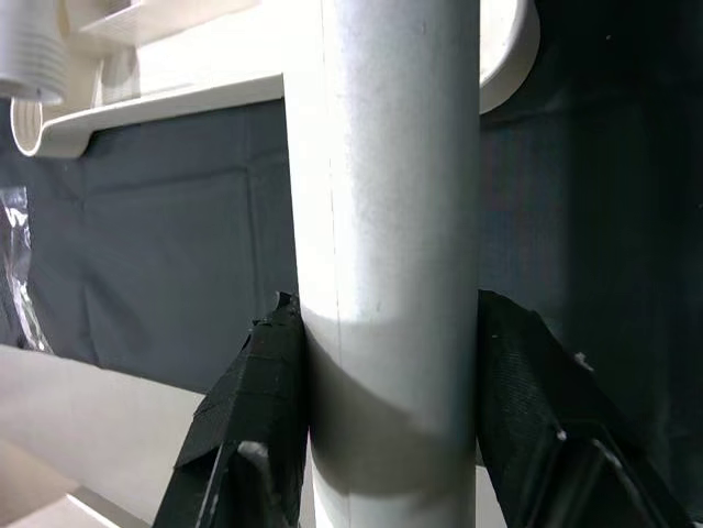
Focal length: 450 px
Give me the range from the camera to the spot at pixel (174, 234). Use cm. 33 centimeters
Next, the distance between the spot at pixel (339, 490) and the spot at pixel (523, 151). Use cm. 14 centimeters
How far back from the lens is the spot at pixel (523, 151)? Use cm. 17 centimeters
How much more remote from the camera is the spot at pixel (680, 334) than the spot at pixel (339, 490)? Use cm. 7 centimeters
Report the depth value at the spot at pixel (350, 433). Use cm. 8 centimeters
